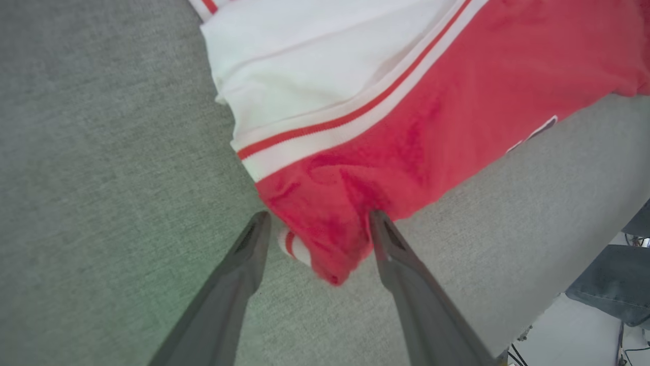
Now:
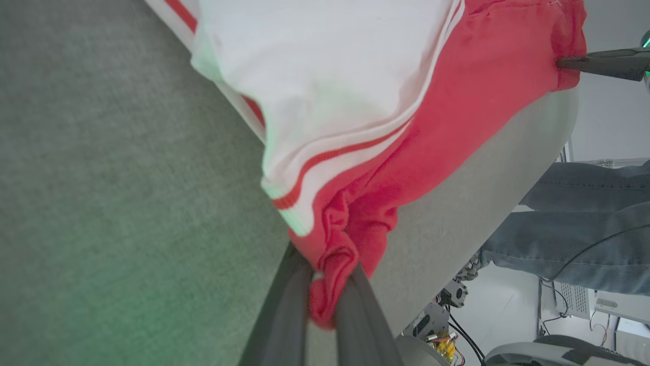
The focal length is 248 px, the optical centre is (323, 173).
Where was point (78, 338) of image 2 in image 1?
out of view
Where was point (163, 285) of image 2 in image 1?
out of view
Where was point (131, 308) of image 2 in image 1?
out of view
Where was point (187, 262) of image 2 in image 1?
out of view
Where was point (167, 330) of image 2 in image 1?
out of view
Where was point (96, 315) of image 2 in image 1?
out of view
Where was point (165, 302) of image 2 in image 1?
out of view
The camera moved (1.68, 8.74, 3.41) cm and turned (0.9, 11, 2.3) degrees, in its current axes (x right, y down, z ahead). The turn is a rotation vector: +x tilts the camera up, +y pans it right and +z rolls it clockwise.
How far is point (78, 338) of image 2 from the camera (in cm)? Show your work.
Same point in image 1: out of view, so can't triangulate
Depth by eye ≈ 7.9 cm
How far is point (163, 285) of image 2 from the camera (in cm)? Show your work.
Same point in image 1: out of view, so can't triangulate
Depth by eye ≈ 9.2 cm
